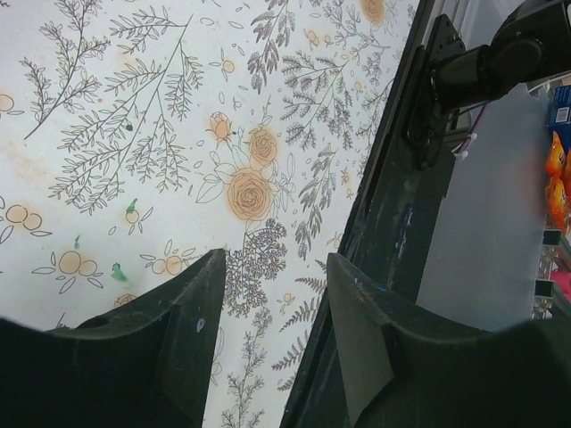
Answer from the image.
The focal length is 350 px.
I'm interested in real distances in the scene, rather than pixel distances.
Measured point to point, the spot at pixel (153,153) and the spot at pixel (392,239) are 0.26 m apart.
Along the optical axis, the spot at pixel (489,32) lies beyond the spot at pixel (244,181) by 0.28 m.
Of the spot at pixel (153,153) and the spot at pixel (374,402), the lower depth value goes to the spot at pixel (374,402).
